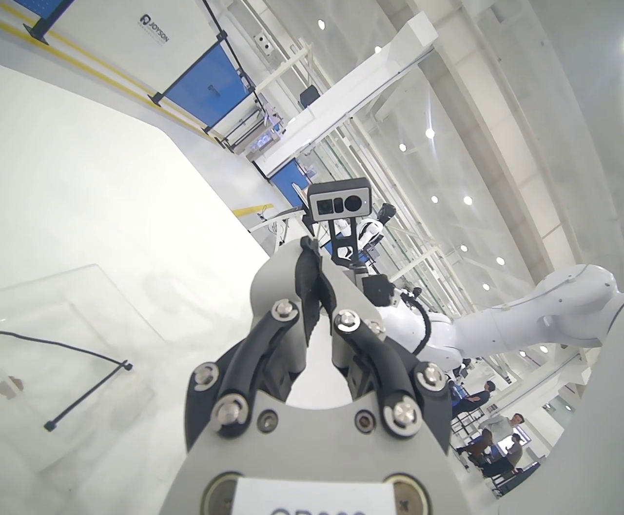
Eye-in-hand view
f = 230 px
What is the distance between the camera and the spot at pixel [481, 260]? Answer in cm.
553.3 centimeters
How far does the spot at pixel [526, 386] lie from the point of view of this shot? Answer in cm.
458.7 centimeters
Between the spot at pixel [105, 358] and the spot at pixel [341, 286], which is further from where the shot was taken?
The spot at pixel [105, 358]
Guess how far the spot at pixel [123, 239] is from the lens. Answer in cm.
26.6 centimeters
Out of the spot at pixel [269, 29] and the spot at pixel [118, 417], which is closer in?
The spot at pixel [118, 417]
